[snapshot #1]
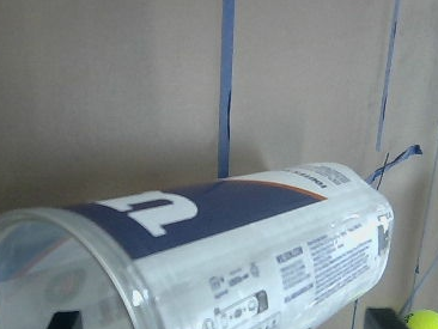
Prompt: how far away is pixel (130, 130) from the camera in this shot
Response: 21.6 cm

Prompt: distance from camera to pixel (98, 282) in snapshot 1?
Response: 21.2 cm

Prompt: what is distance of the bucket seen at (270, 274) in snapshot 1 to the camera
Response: 17.9 cm

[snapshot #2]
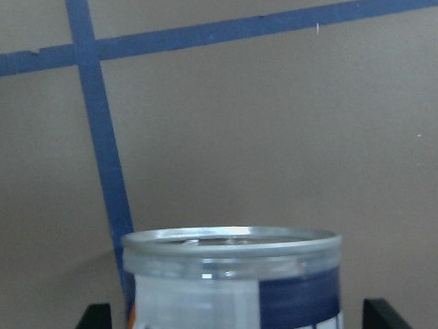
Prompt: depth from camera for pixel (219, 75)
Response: 19.1 cm

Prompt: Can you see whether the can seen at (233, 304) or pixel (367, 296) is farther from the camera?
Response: pixel (367, 296)

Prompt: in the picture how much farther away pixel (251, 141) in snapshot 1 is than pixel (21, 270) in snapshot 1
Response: 11.7 cm

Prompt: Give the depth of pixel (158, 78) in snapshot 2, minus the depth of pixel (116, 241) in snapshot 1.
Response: 4.7 cm

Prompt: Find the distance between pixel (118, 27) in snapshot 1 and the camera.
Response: 19.9 cm

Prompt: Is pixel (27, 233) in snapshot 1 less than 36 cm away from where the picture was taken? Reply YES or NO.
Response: YES

